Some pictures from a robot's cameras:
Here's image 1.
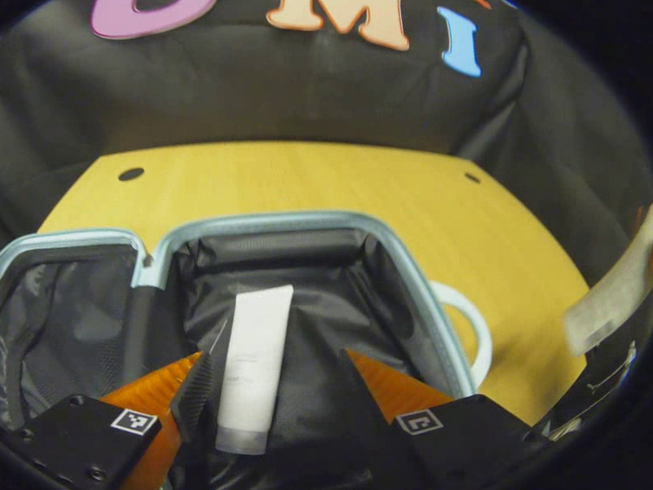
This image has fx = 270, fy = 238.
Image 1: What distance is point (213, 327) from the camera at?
I'd estimate 20.5 centimetres.

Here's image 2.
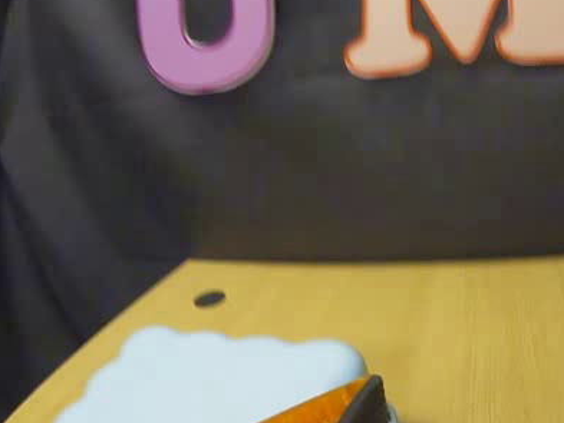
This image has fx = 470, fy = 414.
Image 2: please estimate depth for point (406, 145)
The depth is 62.4 centimetres.

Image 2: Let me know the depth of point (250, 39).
It's 63.3 centimetres away.

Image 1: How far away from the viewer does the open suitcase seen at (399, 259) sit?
It's roughly 22.9 centimetres from the lens.

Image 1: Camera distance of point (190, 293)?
That's 21.8 centimetres.

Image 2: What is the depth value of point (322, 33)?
60.2 centimetres from the camera.

